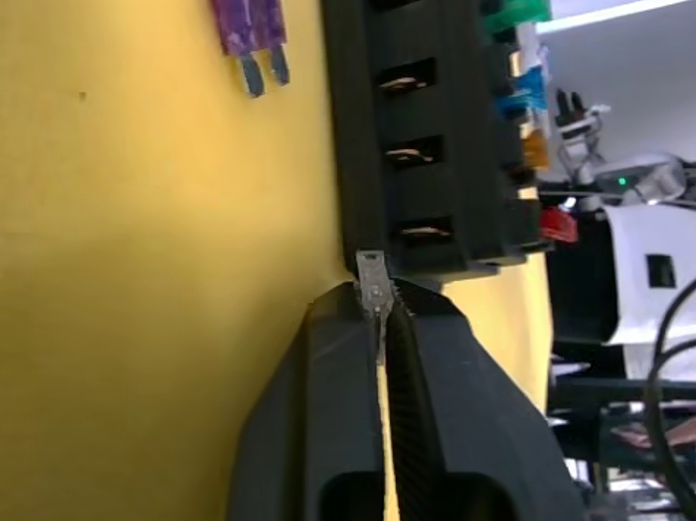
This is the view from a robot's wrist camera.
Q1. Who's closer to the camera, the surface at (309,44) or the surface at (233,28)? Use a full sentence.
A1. The nearer to the camera, of the surface at (309,44) and the surface at (233,28), is the surface at (233,28).

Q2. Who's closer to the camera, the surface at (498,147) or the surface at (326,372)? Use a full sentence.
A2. The nearer to the camera, of the surface at (498,147) and the surface at (326,372), is the surface at (326,372).

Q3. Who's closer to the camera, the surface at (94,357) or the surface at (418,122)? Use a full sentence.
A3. The nearer to the camera, of the surface at (94,357) and the surface at (418,122), is the surface at (94,357).

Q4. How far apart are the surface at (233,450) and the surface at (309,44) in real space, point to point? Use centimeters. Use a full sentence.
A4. Measured point to point, the surface at (233,450) and the surface at (309,44) are 8.7 centimetres apart.

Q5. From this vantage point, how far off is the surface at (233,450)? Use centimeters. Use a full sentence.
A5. Relative to the camera, the surface at (233,450) sits at a depth of 8.2 centimetres.

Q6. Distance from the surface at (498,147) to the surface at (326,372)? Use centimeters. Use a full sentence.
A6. The straight-line distance between the surface at (326,372) and the surface at (498,147) is 6.6 centimetres.

